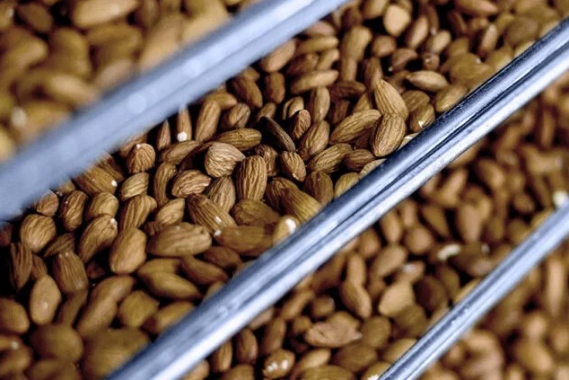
**How far away does the brown almond seen at <102, 9> sit from the point where this was shot?**
The range from the camera to the brown almond seen at <102, 9> is 14.3 in.

**How far away does the spot at pixel <310, 61> sit from the point where this was shot?**
The range from the camera to the spot at pixel <310, 61> is 18.6 in.

**How far away does the almond seen at <179, 240> sit from the point where this was shot?**
The range from the camera to the almond seen at <179, 240> is 16.2 in.

**How far away does the spot at pixel <148, 205> sit from the point where this was shot?**
The range from the camera to the spot at pixel <148, 205> is 16.6 in.

**How far away does the spot at pixel <170, 154> sit from the point where this was shot?**
The range from the camera to the spot at pixel <170, 154> is 17.1 in.

**How far away does the spot at pixel <246, 22> sit from the point where this was shot?**
The range from the camera to the spot at pixel <246, 22> is 14.3 in.

**How far do you reckon the brown almond seen at <102, 9> is from the almond seen at <179, 240>?**
In the real scene, the brown almond seen at <102, 9> and the almond seen at <179, 240> are separated by 3.7 in, point to point.

